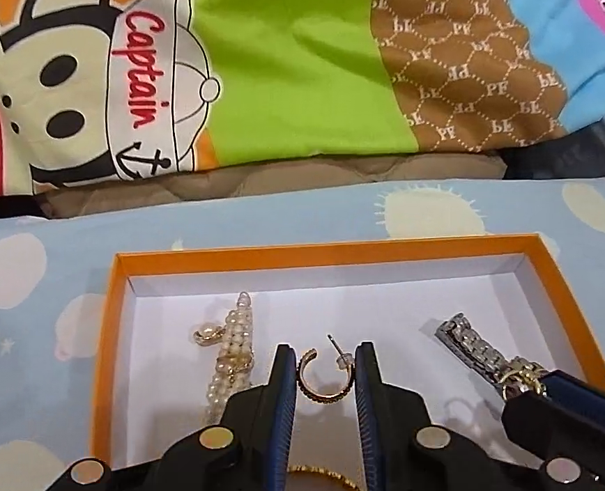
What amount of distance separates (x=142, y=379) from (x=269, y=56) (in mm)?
237

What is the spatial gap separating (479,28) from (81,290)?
0.349 meters

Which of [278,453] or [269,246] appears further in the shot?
[269,246]

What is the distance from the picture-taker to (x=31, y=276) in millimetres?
196

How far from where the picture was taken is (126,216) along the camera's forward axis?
0.746 feet

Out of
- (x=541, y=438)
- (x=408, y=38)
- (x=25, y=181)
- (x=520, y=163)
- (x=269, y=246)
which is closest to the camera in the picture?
(x=541, y=438)

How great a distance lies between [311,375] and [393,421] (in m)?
0.095

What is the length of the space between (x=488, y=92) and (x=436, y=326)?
206 mm

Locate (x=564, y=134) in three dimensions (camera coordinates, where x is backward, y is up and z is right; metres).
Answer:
(-0.310, 0.096, 0.224)

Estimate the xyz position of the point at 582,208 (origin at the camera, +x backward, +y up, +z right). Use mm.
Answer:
(-264, 27, 203)

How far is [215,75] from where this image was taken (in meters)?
0.293

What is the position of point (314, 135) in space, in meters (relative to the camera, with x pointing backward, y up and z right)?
(-0.303, 0.080, 0.008)

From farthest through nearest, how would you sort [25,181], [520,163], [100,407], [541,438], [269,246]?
[520,163] > [25,181] > [269,246] > [100,407] > [541,438]

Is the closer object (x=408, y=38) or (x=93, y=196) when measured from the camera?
(x=93, y=196)

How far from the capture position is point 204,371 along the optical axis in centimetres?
17.4

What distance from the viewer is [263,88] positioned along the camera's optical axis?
301 millimetres

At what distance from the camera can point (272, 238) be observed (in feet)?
0.734

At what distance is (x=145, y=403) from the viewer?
0.162 meters

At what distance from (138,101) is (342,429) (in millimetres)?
246

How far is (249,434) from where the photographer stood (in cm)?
8.4

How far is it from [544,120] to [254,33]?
0.784 ft

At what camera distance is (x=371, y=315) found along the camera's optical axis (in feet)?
0.648

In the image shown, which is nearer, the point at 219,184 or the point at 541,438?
the point at 541,438
